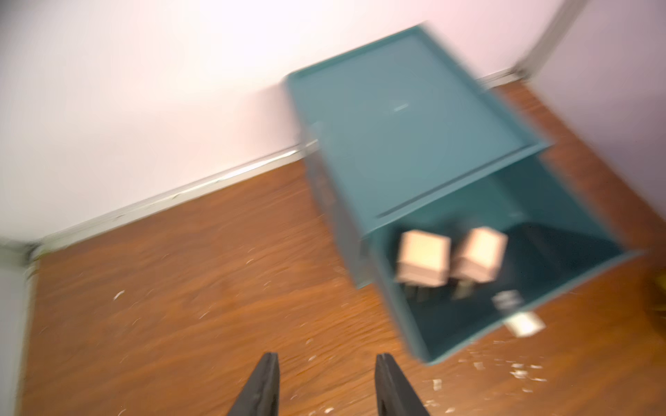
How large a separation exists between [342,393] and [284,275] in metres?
0.186

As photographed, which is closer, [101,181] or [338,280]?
[338,280]

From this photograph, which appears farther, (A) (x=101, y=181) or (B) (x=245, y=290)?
(A) (x=101, y=181)

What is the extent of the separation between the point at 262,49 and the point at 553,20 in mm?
588

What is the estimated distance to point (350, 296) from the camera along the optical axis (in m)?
0.383

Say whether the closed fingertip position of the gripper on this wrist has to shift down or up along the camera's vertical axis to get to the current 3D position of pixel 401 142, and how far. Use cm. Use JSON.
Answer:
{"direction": "up", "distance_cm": 11.6}

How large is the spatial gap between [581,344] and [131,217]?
2.629 ft

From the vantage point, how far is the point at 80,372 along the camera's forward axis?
1.195 ft

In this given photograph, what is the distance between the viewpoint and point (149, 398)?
345 mm

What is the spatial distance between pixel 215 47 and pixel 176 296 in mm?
375

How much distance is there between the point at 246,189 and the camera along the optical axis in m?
0.481

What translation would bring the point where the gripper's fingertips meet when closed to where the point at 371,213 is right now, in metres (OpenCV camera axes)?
(0.031, -0.054, 0.096)

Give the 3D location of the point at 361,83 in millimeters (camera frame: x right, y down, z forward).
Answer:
(30, -134, 248)

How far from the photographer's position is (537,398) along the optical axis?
321 mm

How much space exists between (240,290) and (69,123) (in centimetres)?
35.4

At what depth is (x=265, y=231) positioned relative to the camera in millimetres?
442

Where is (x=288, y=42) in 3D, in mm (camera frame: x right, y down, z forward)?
(-70, -254, 358)

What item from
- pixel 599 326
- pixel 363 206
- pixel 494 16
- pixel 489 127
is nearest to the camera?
pixel 363 206

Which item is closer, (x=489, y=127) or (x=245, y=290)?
(x=489, y=127)

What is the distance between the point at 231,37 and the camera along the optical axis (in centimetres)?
33.1

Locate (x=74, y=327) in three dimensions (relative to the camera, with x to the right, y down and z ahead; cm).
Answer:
(-43.8, 17.0, 39.1)

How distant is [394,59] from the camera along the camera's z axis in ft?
0.850

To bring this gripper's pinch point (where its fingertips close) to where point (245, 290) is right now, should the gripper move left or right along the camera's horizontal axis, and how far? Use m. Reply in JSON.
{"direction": "left", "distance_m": 0.150}

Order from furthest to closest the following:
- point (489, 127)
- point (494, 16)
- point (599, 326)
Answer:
1. point (494, 16)
2. point (599, 326)
3. point (489, 127)

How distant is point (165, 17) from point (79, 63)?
0.130m

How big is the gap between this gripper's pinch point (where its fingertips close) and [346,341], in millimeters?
292

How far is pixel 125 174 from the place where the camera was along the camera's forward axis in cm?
45.3
